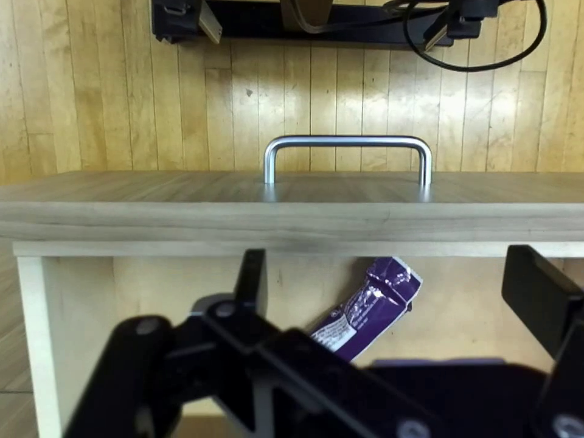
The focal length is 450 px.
Estimate the camera's range to the spot at (159, 51). (Unit: millimeters)

964 mm

Along the viewing direction, how far away is the spot at (575, 86), in millimeters?

976 mm

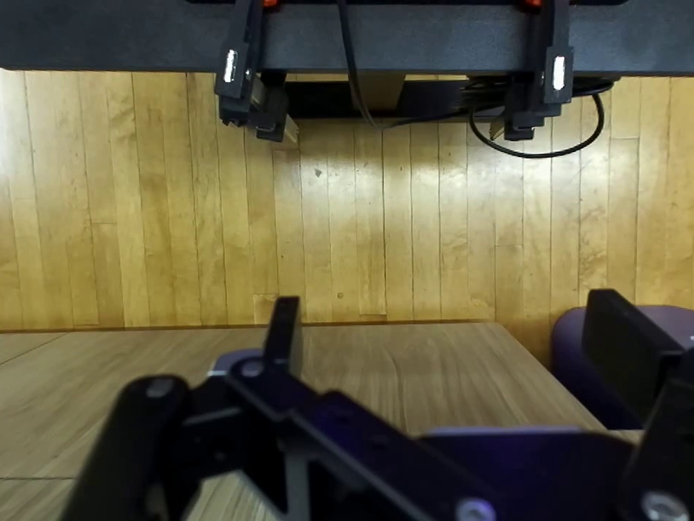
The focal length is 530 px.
Estimate the camera's range to the spot at (215, 181). (Unit: millimeters)

1114 mm

Along the viewing direction, how far away is the spot at (563, 265), in millimeters?

1120 mm

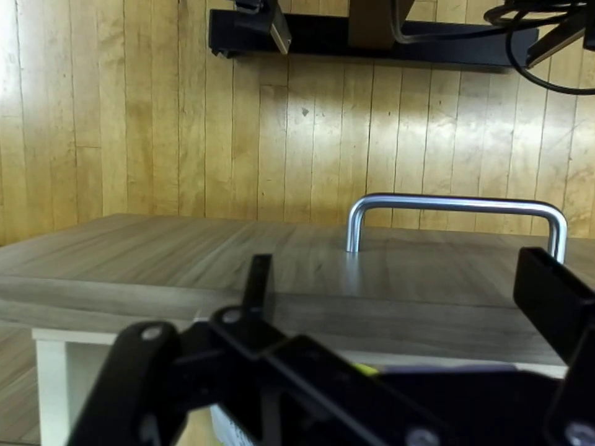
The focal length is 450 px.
Estimate the camera's range to the spot at (238, 90). (Unit: millimeters)

942 mm

Along the viewing direction, how far away is the spot at (154, 329), in millimeters?

109 mm

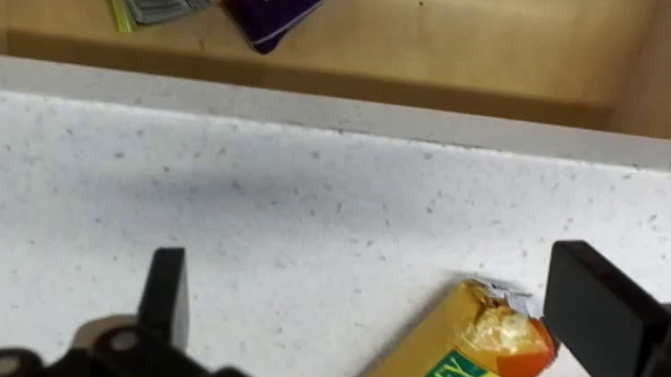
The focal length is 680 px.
Estimate the camera's range to the spot at (106, 277). (Unit: millimeters)

238 mm

Along the viewing direction, how far away is the spot at (643, 296), in millimeters?

140 mm

